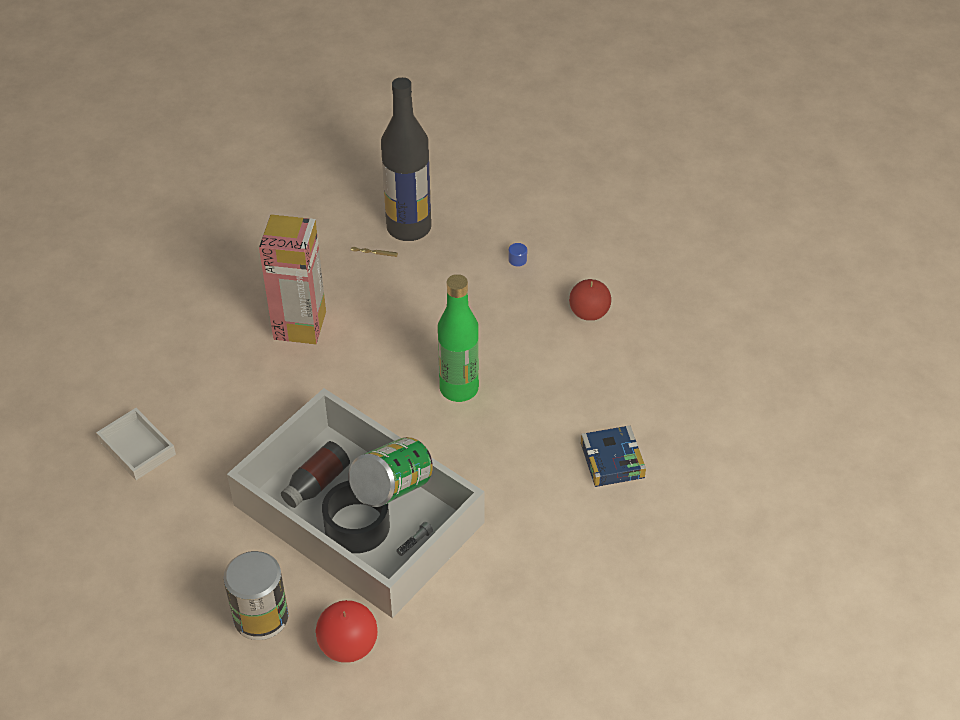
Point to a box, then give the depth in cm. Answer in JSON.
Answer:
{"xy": [613, 456], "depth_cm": 216.7}

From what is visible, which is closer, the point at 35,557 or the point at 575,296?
the point at 35,557

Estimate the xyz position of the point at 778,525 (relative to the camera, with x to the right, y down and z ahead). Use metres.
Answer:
(0.423, 0.235, 2.118)

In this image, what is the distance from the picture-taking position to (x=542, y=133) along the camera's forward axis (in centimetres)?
267.4

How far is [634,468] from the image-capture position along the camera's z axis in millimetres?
2153

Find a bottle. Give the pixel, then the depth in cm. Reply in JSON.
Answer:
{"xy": [458, 344], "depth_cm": 216.8}

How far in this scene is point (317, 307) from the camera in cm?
232.0

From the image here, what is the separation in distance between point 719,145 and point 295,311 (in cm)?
85.1

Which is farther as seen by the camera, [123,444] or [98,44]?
[98,44]

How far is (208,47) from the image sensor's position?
111.77 inches

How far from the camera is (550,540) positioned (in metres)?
2.102

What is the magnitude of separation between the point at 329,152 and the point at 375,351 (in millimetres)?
479

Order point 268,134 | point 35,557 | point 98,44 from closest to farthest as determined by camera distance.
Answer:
1. point 35,557
2. point 268,134
3. point 98,44

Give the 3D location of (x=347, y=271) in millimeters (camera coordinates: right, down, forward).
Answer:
(-217, -145, 2449)

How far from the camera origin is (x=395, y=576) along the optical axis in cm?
197.5

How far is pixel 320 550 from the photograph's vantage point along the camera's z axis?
2.037m

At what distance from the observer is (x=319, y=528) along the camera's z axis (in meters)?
2.113

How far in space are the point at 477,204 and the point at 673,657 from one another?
2.992 feet

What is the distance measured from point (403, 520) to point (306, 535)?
154 millimetres
